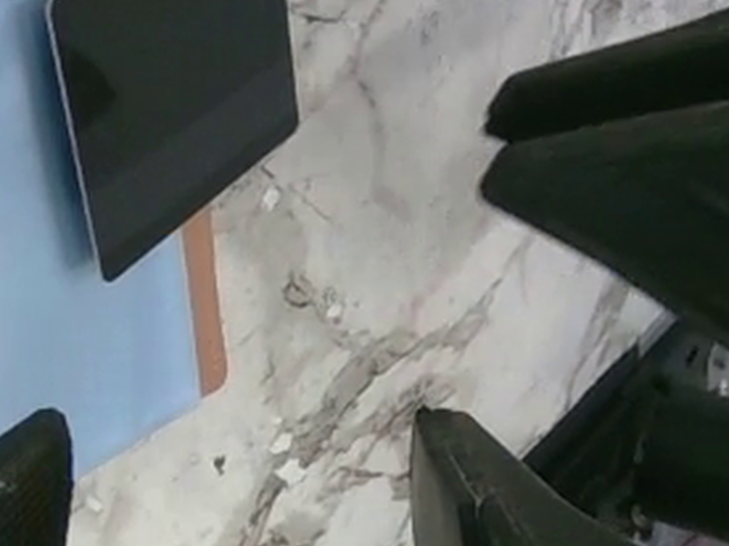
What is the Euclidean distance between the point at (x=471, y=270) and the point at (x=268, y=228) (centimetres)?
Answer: Best guess: 11 centimetres.
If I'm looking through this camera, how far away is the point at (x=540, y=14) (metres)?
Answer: Its depth is about 0.37 metres.
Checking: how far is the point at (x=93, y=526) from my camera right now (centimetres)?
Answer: Looks like 25 centimetres.
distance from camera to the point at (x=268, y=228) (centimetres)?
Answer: 28 centimetres, roughly.
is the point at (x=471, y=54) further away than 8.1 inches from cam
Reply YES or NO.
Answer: YES
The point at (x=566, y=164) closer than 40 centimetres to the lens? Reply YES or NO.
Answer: YES
